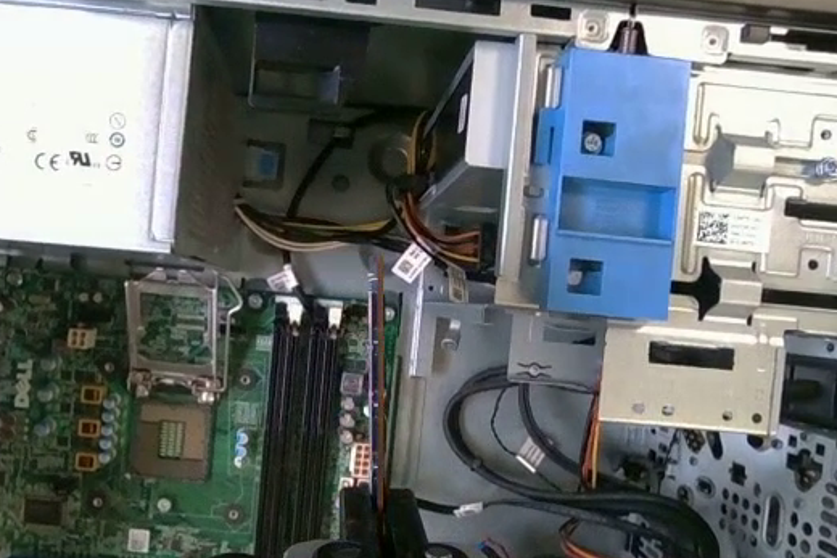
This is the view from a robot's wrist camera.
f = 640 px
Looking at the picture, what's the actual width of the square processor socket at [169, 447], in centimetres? Something like 4.2 cm.
